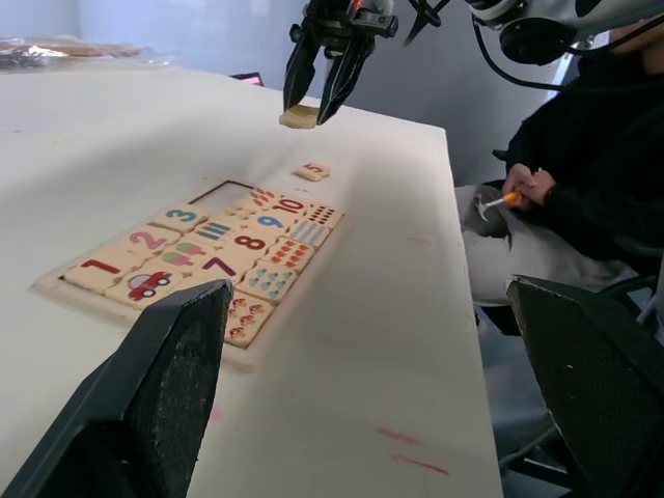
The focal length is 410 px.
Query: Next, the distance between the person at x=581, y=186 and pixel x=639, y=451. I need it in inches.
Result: 42.2 inches.
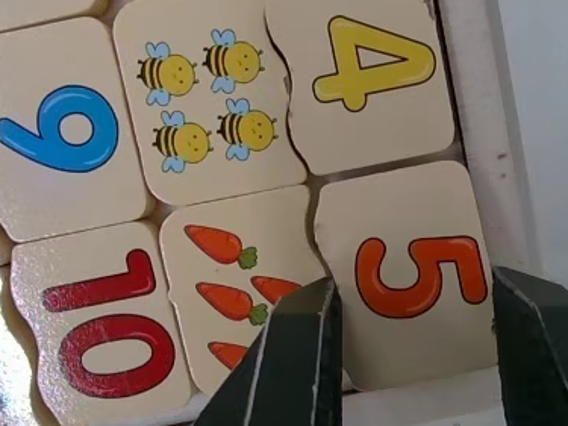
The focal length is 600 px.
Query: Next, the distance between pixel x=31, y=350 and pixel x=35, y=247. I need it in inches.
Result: 0.8 inches.
